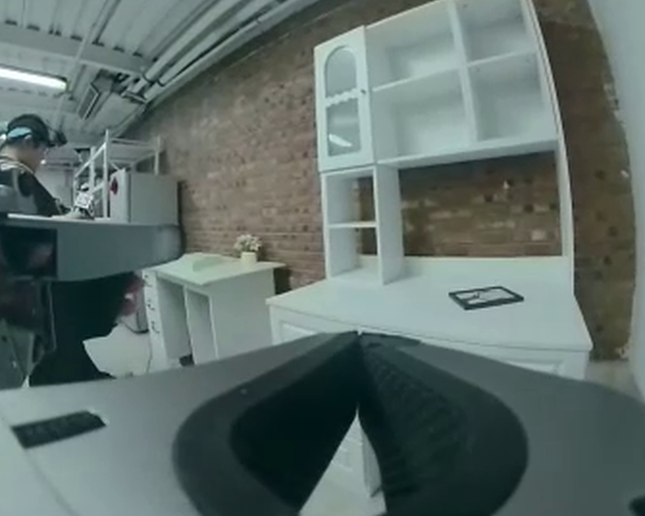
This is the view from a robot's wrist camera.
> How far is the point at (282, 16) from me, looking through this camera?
1.69 m
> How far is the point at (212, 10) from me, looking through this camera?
1.52 m
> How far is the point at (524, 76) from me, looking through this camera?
0.83 m
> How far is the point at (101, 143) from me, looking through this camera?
4.02 m
